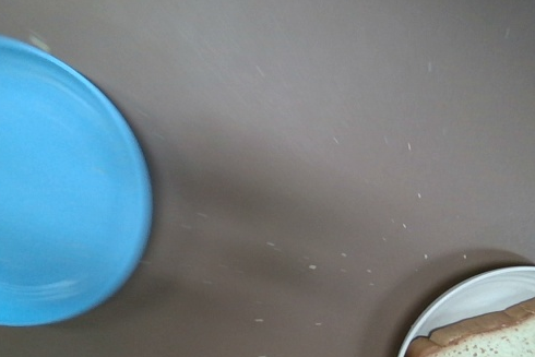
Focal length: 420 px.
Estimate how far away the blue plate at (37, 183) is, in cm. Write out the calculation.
Physical span ~ 19.3 cm
Edges: (38, 49), (38, 323)
Apparent span = 323 - 49 = 274 px
Depth = focal length * physical span / apparent span = 420 * 19.3 / 274 = 29.6 cm
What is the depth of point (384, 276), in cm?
35.6
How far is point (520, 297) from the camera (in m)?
0.365
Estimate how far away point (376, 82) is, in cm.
31.2
